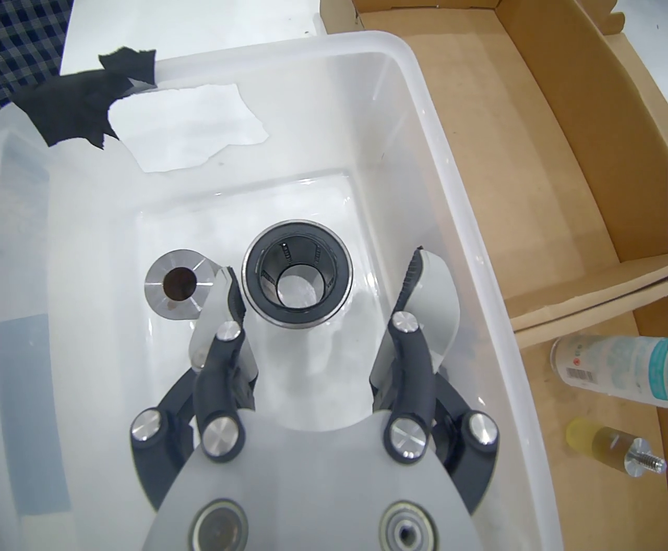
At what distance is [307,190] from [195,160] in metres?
0.080

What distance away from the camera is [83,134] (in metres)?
0.115

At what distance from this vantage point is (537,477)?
7.7cm

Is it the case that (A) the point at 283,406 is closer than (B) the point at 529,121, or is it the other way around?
(A) the point at 283,406

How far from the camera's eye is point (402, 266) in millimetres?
155

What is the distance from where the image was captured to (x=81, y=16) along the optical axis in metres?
0.231

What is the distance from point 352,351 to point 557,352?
0.513 feet

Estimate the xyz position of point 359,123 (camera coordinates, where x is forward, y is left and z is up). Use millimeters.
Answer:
(156, -21, 91)

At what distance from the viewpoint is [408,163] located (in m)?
0.120

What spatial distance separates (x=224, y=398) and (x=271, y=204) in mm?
155

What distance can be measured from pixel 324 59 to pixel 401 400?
141 millimetres

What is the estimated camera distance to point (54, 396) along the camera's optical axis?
11.2 cm

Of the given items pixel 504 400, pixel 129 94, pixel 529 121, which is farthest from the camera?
pixel 529 121

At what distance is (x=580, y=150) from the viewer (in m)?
0.212

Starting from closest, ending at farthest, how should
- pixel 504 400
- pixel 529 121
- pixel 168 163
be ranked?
pixel 504 400, pixel 168 163, pixel 529 121

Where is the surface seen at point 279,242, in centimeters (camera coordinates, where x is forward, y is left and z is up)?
(12.2, 2.3, 1.1)

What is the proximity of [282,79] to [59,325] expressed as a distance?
0.563 feet

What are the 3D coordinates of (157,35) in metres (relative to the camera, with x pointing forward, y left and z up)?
(0.227, 0.166, 0.229)

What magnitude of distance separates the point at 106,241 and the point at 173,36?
21.5 centimetres

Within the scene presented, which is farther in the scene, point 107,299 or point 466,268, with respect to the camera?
point 107,299

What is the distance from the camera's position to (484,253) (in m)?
0.092

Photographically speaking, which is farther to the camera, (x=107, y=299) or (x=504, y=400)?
(x=107, y=299)

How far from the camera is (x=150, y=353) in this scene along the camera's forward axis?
0.169 meters
